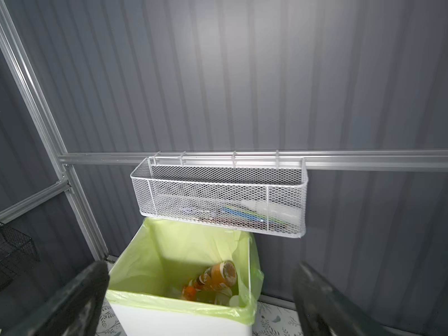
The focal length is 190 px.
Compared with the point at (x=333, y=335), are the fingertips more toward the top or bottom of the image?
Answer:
top
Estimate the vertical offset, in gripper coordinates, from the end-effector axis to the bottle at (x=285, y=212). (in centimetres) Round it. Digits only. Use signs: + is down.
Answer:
16
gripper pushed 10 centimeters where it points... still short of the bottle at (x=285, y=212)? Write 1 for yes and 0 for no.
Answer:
1
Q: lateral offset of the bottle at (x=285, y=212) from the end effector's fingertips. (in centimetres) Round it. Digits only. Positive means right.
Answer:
17
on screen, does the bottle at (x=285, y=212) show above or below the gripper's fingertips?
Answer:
above
